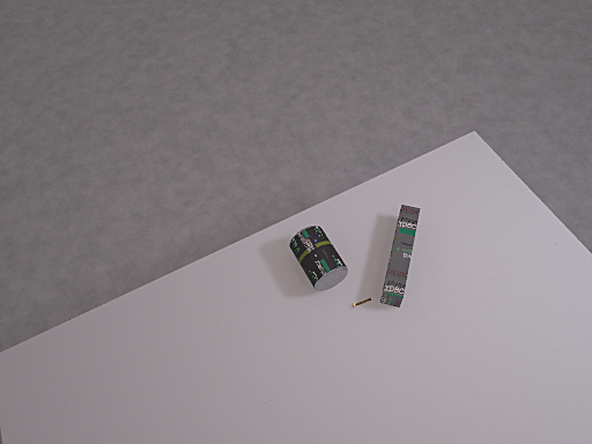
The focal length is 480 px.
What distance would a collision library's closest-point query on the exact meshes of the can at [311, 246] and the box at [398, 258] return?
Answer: around 7 centimeters
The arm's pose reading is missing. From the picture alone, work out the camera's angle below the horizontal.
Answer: around 59 degrees
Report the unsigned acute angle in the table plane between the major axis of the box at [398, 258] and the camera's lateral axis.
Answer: around 74 degrees
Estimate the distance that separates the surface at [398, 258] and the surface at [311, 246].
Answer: around 17 centimeters
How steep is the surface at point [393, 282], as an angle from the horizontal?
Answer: around 0 degrees
